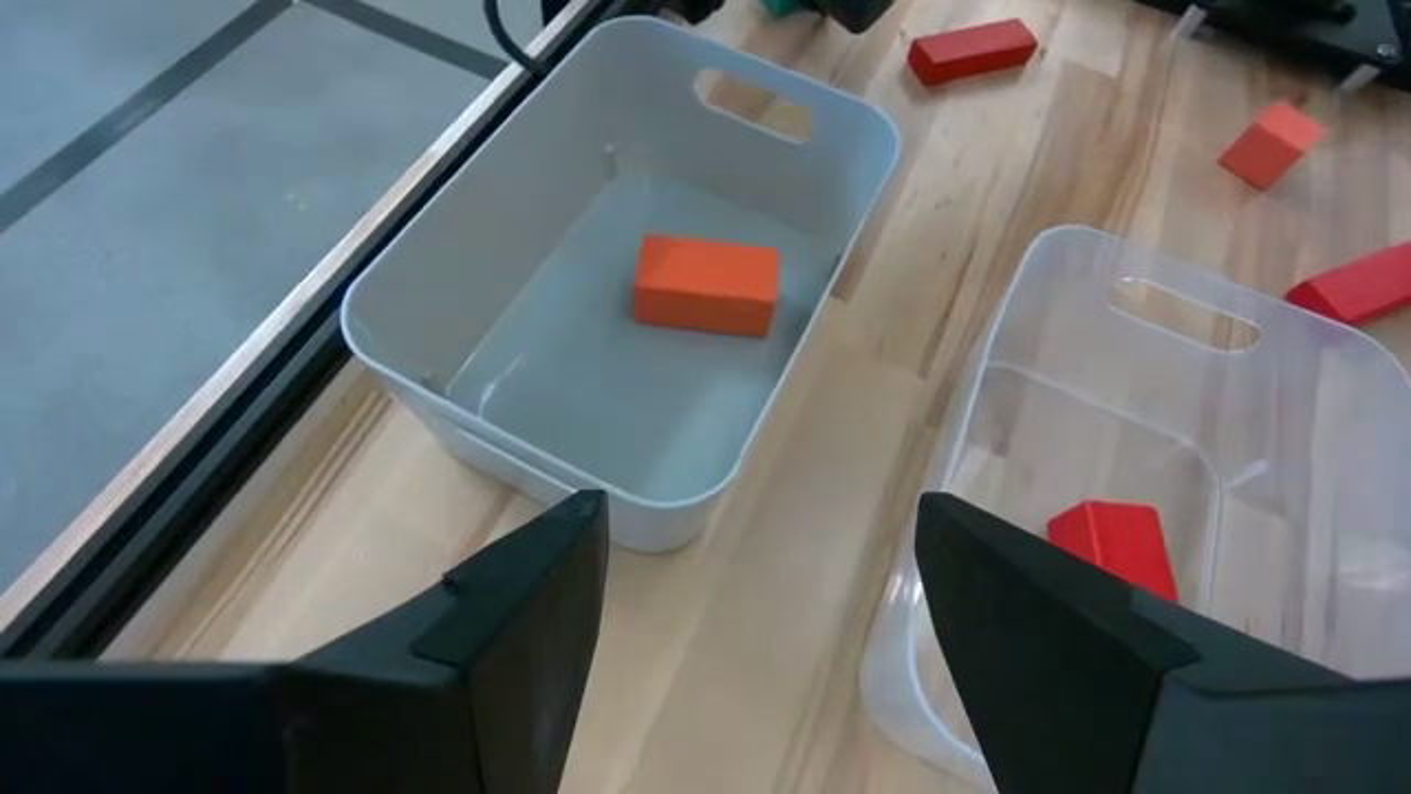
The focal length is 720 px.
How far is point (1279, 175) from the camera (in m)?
0.398
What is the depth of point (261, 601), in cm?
26.0
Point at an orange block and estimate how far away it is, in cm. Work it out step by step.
Location: (706, 285)
Edge pixels: (636, 278), (778, 294)
Size in the image = √((778 - 636)² + (294 - 278)²) = 143 px
Actual size ≈ 6.1 cm
Depth = focal length · actual size / size in the image = 720 · 6.1 / 143 = 30.7 cm
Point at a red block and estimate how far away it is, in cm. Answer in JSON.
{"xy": [1110, 539], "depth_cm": 26.5}
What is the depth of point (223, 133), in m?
1.464
